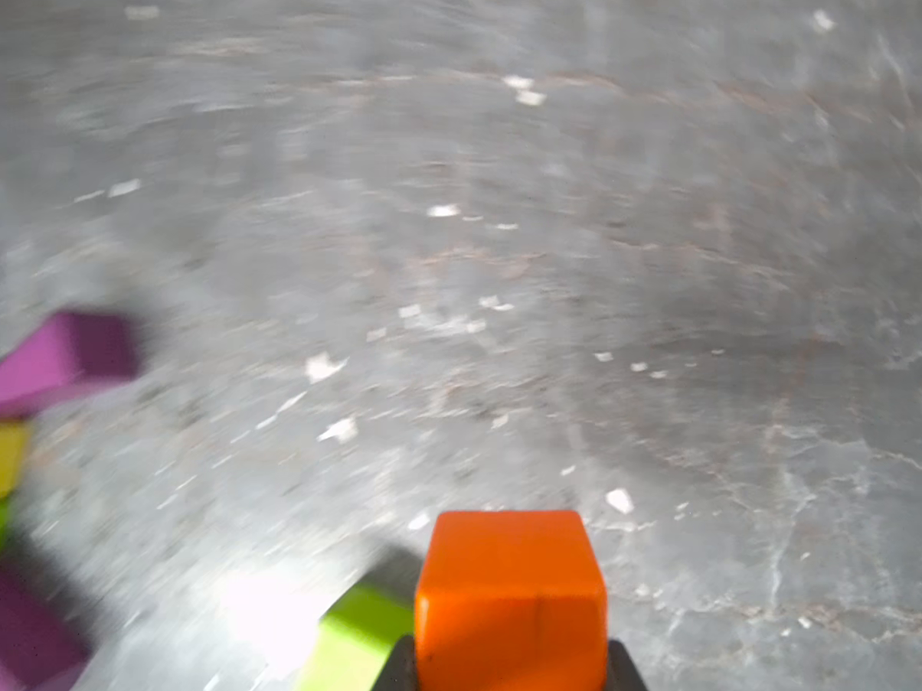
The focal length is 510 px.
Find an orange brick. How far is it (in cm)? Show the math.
Position in the image: (512, 592)
Edges: (418, 669), (605, 669)
Size in the image = 605 - 418 = 187 px
Real size ≈ 2.9 cm
Depth = focal length × real size / size in the image = 510 × 2.9 / 187 = 7.9 cm
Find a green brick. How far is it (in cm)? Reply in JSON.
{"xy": [364, 621], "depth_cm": 18.2}
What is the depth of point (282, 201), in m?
0.21
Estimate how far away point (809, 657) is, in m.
0.18
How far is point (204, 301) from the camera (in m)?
0.21
